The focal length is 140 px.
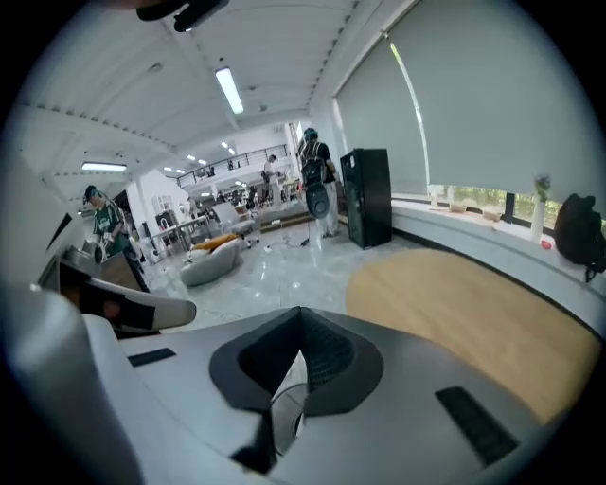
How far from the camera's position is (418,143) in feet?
3.598

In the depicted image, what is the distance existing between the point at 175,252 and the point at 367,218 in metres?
4.733

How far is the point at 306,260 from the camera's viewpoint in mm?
1602

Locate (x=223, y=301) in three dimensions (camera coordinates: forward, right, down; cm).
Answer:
(113.4, -71.9, 56.2)

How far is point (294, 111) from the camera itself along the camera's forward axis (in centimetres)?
290.1

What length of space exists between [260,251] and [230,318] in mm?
1291

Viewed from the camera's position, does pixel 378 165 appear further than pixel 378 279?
Yes

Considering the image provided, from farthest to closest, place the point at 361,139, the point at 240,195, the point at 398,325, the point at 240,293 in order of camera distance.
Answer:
the point at 240,195, the point at 361,139, the point at 240,293, the point at 398,325

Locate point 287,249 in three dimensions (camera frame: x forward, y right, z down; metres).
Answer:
(2.016, -0.231, 0.144)

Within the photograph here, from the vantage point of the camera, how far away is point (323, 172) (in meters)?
1.714

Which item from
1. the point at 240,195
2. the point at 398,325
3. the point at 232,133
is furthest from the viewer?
the point at 240,195

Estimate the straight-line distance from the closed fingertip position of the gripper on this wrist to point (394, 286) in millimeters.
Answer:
387

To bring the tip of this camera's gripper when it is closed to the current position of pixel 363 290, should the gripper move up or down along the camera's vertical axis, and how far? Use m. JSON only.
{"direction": "down", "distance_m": 0.097}

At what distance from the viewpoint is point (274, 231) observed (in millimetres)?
3160

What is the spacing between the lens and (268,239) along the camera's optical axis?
8.797ft

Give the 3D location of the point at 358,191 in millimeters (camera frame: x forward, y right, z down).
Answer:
(1366, 558, -487)

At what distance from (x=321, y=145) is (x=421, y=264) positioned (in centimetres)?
181.4

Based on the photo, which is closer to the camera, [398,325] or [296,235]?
[398,325]

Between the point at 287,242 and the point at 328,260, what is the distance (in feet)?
3.223

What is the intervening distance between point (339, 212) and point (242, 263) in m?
1.993

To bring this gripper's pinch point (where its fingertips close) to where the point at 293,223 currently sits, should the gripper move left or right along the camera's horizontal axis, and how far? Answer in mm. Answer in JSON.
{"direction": "left", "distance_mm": 241}

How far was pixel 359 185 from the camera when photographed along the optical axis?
132.3 centimetres

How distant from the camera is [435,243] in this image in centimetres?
112.3

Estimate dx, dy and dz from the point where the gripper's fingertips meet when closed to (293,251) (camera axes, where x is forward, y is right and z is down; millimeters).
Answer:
(1811, -136, 109)

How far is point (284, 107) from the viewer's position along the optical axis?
8.762 ft

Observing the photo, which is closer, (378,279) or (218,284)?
(378,279)

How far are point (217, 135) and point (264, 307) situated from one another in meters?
3.952
